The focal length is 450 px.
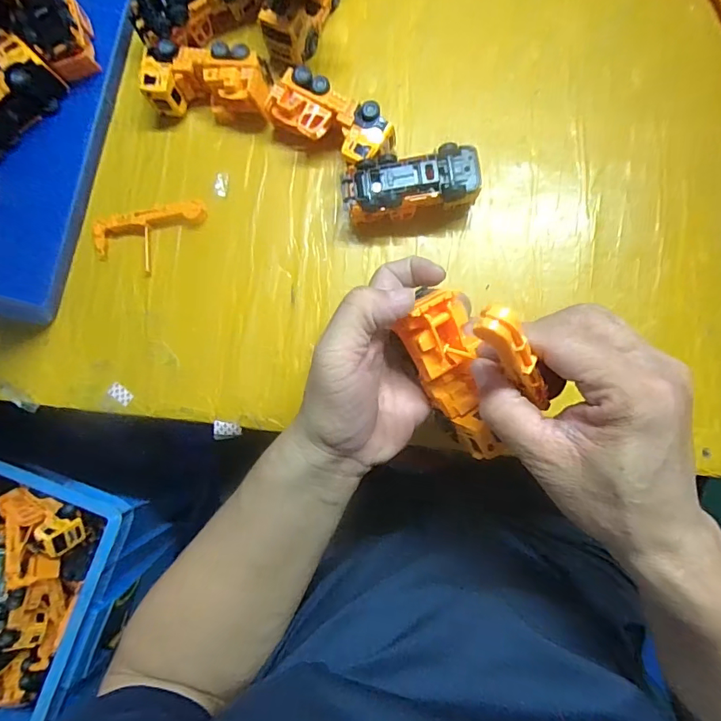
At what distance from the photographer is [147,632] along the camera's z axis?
300 millimetres

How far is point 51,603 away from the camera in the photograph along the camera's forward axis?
1.723 ft

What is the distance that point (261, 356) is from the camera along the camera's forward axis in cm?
37.6

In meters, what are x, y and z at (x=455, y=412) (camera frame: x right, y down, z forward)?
(0.058, 0.032, 0.274)

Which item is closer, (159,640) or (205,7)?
(159,640)

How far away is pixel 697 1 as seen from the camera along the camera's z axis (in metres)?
0.367

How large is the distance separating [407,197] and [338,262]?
0.077 meters

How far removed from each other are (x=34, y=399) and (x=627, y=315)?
49.4 centimetres

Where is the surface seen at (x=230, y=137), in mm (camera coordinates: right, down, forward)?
(-114, -195, 393)

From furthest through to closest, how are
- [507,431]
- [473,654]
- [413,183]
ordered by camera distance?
1. [413,183]
2. [473,654]
3. [507,431]

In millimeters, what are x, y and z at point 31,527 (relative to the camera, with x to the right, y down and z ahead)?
(-378, 192, 517)

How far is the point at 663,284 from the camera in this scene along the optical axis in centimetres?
35.4

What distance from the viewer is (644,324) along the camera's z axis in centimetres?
34.7

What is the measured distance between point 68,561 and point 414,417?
0.491 m

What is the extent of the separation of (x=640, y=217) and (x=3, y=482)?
75.9 centimetres

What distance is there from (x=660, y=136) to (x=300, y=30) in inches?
11.97

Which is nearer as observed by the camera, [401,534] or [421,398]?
[421,398]

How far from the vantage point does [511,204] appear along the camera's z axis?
1.206ft

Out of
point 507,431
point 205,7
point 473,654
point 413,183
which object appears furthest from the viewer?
point 205,7

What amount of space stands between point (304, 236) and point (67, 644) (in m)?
0.536

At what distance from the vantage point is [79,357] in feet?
1.269

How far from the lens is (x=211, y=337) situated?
1.254ft
